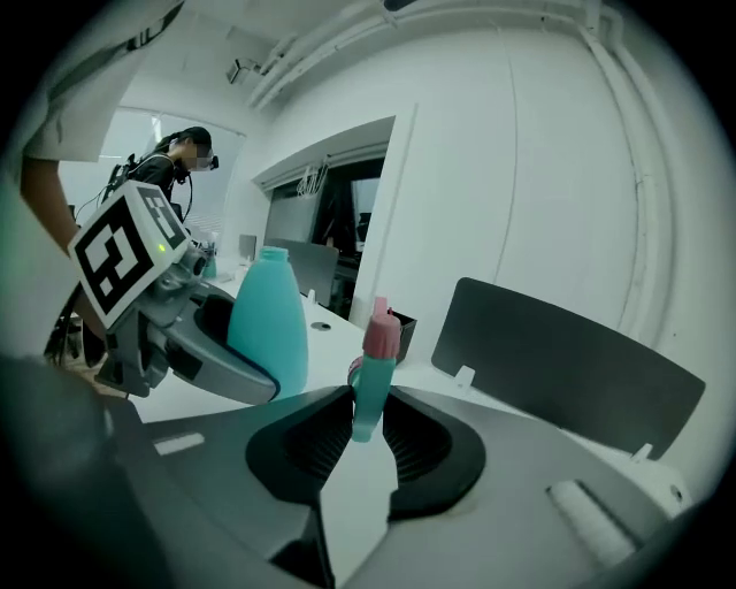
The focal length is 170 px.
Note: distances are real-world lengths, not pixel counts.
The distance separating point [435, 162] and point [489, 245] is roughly 387 mm.
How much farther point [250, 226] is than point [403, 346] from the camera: 1204 mm.
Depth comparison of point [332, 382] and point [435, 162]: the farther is point [435, 162].
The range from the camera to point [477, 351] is 330 mm.
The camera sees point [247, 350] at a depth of 120 mm.
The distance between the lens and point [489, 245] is 490 mm.
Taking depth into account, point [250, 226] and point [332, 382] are 1981 mm apart.
